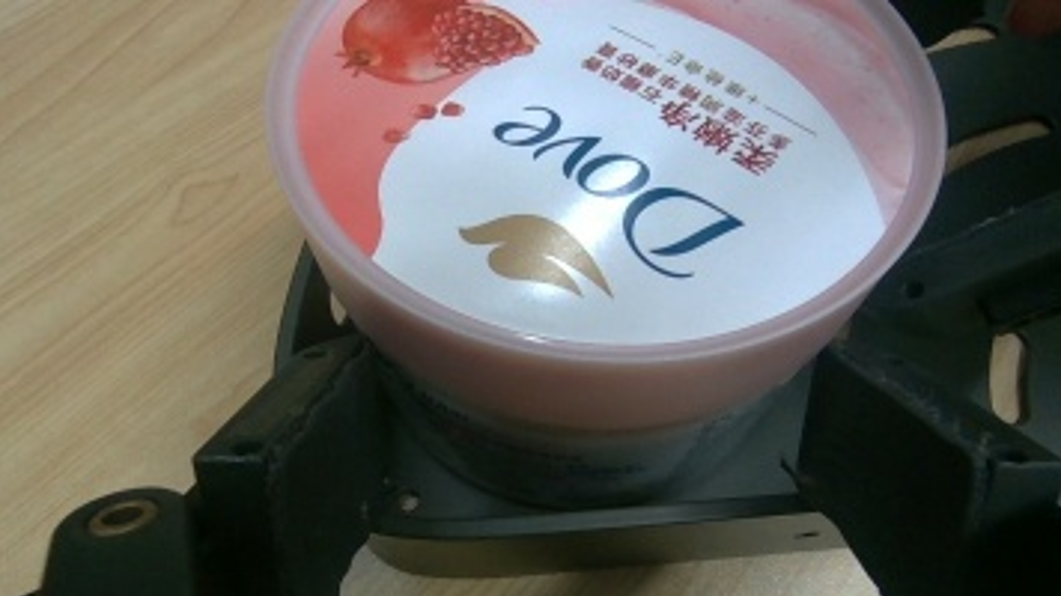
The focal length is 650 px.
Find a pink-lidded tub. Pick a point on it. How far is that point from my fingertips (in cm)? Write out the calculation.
Where the fingertips would meet: at (592, 395), depth: about 11.2 cm
Pink-lidded tub: at (609, 186), depth: about 7.2 cm
Forward = object depth - fingertip depth = 7.2 - 11.2 = -4.0 cm
Right of the fingertips: about -0.2 cm
Down from the fingertips: about -2.6 cm
Distance = sqrt(forward^2 + right^2 + down^2) = sqrt((-4.0)^2 + (-0.2)^2 + (-2.6)^2) = 4.8 cm
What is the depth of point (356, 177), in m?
0.072
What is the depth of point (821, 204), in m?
0.071
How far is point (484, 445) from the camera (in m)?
0.092
